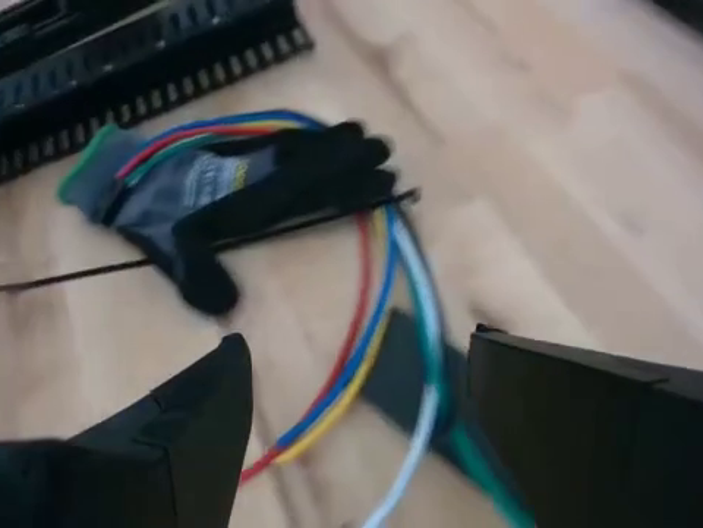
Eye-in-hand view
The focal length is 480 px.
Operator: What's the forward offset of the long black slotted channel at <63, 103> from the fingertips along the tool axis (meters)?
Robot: about 0.289 m
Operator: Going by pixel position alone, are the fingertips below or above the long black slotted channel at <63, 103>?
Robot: below
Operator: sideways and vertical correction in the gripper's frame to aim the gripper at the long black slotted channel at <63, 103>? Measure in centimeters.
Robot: 20.5 cm to the left, then 4.6 cm up
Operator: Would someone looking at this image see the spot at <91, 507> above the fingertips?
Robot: no
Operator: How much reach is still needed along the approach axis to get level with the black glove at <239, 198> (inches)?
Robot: about 7.7 in
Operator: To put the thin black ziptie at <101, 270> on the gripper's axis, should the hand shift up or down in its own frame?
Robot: down
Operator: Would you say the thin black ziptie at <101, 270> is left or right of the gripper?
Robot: left
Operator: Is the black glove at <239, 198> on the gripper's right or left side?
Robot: left
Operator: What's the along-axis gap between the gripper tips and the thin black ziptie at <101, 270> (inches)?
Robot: about 8.1 in
